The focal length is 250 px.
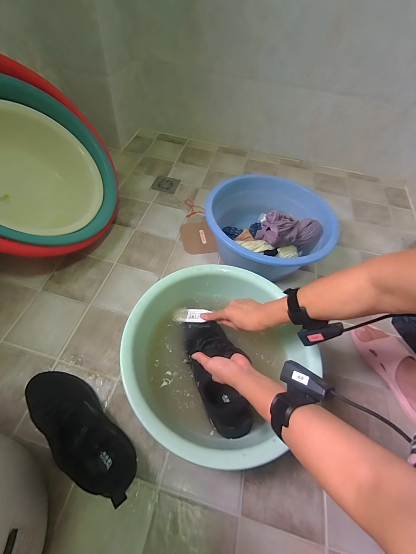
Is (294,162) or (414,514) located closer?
(414,514)

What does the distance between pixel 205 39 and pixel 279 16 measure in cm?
27.4

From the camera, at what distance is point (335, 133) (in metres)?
1.10

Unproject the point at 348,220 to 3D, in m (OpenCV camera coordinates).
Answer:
(0.543, -0.224, 1.013)

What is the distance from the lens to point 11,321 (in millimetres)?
629

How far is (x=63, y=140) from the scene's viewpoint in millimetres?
755

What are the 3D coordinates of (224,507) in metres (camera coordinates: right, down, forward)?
(0.027, 0.419, 0.485)

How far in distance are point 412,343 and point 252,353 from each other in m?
0.32

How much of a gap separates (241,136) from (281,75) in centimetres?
28.2

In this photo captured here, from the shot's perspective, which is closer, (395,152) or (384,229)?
(384,229)

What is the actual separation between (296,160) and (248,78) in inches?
16.58

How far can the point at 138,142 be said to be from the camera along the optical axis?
1167 mm

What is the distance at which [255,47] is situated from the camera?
944mm

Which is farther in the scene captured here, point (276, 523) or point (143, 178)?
point (143, 178)

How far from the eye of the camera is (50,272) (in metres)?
0.71

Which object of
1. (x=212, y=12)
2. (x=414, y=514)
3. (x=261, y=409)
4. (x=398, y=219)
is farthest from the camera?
(x=398, y=219)

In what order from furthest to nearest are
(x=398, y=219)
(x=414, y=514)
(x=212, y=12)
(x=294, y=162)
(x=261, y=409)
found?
(x=294, y=162)
(x=398, y=219)
(x=212, y=12)
(x=261, y=409)
(x=414, y=514)

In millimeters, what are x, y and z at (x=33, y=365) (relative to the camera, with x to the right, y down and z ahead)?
(-407, 204, 574)

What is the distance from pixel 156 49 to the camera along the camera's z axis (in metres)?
0.96

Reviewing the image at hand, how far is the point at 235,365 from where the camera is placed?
480 millimetres

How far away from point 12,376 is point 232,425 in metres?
0.49

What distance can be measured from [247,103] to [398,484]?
4.264ft

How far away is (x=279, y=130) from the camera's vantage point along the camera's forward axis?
1157mm
